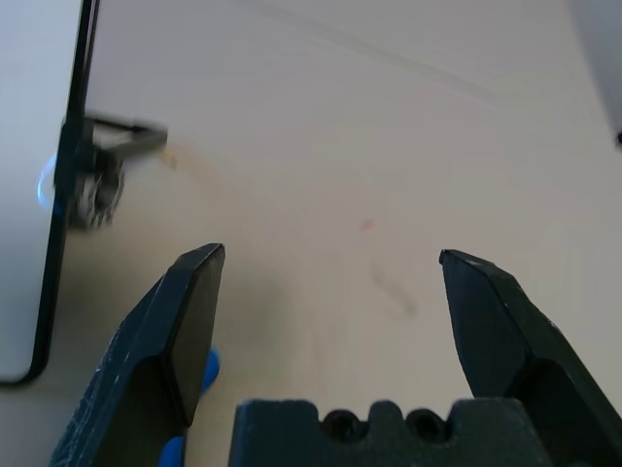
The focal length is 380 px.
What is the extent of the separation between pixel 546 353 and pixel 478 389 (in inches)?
1.06

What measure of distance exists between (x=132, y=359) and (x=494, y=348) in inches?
3.10

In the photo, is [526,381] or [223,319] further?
[223,319]

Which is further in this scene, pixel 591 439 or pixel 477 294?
pixel 477 294

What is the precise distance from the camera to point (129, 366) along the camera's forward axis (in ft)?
0.238

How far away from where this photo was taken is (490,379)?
0.293 feet

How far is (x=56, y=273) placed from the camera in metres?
0.172

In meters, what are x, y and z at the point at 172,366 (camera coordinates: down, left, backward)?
(0.028, 0.028, -0.080)

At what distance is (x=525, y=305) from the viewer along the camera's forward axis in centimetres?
8.7

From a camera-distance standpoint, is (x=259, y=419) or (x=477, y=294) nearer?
(x=259, y=419)

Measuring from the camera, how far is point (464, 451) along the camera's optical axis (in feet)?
0.184

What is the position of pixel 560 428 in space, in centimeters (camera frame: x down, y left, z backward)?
(3.7, -4.8, -7.2)

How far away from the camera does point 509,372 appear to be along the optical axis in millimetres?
81

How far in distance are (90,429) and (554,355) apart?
0.278 ft

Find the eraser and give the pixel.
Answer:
(209, 364)

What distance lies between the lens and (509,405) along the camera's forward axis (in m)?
0.064

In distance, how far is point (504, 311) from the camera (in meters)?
0.085

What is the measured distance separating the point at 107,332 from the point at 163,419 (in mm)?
121
